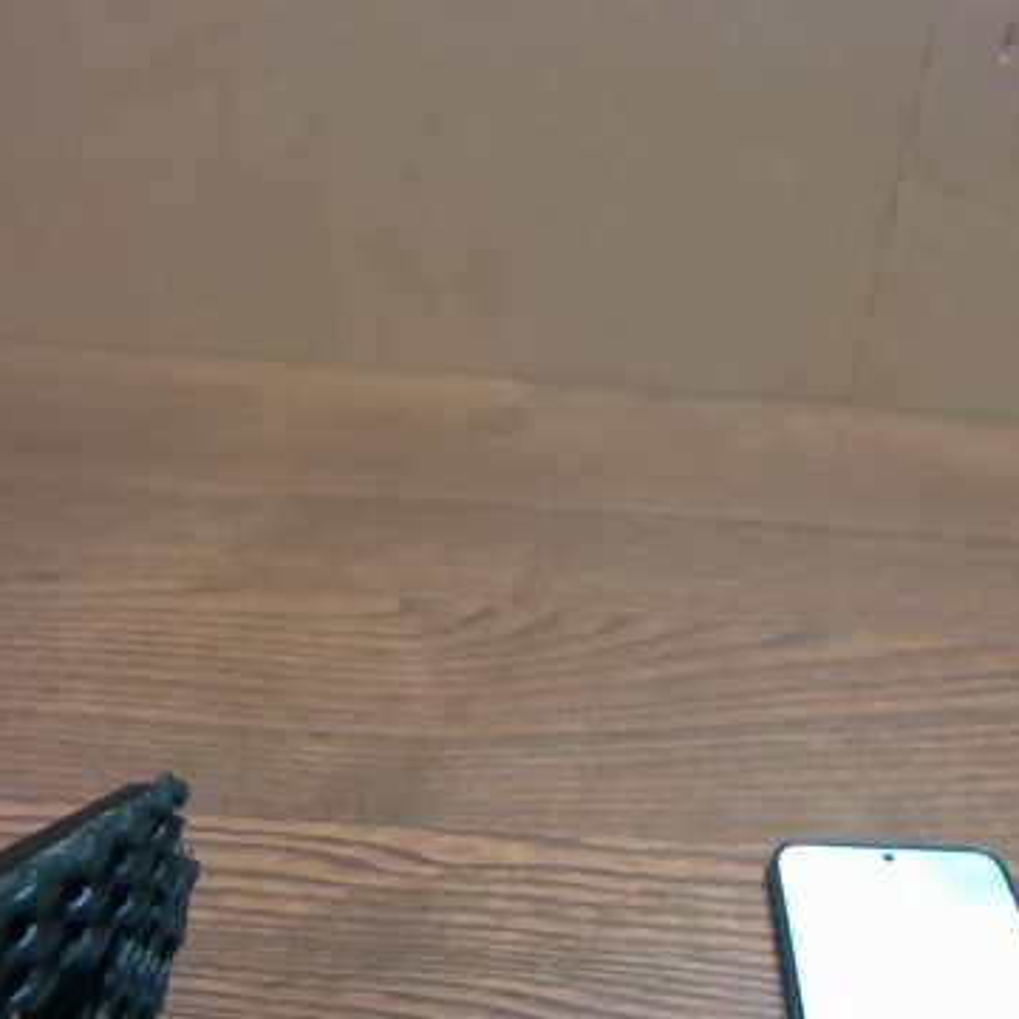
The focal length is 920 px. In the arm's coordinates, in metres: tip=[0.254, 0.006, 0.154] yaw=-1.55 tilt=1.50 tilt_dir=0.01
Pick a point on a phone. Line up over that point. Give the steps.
Phone: pixel (904, 929)
Where the gripper would land: below the image
Offset right in the image ≈ 0.098 m
Offset up in the image ≈ 0.106 m
Image right, in the arm's axes = (cos(yaw), sin(yaw)) = (cos(-1.55), sin(-1.55)) = (0.021, -1.000)
Image up, in the arm's axes = (-sin(yaw), cos(yaw)) = (1.000, 0.021)
Move = offset right × image right + offset up × image up = 0.098 × (0.021, -1.000) + 0.106 × (1.000, 0.021) = (0.108, -0.096) m
New position = tip + move = (0.254, 0.006) + (0.108, -0.096) = (0.362, -0.090) m
Length of the move = √(0.108² + (-0.096)²) = 0.144 m
Lined up to begin with (within 0.02 m)? 0.144 ≥ 0.02, so no
